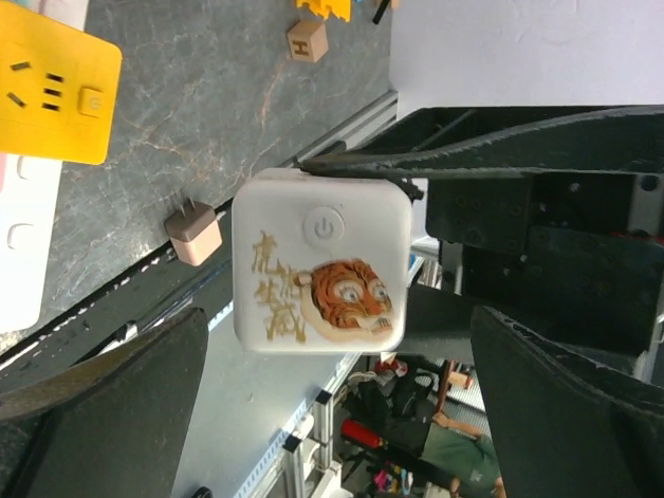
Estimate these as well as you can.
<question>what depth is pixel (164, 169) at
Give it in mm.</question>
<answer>Roughly 389 mm.</answer>
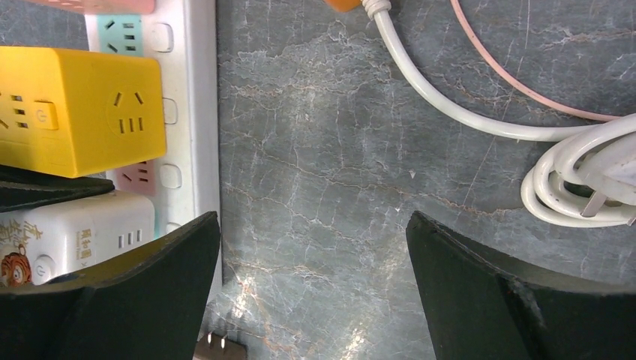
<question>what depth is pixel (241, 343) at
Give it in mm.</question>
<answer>Roughly 273 mm.</answer>
